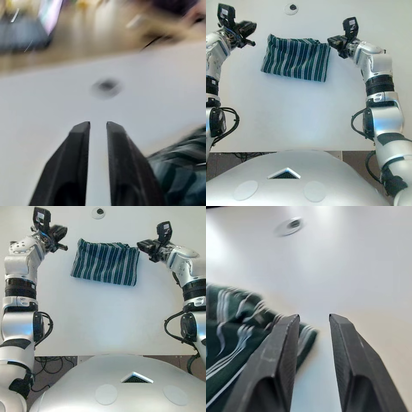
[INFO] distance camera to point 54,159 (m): 0.06
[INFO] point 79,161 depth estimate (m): 0.06
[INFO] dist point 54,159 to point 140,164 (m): 0.04
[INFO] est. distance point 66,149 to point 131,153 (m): 0.03
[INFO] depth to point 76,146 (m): 0.07
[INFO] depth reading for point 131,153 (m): 0.06
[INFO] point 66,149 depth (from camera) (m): 0.06
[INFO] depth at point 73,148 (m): 0.06
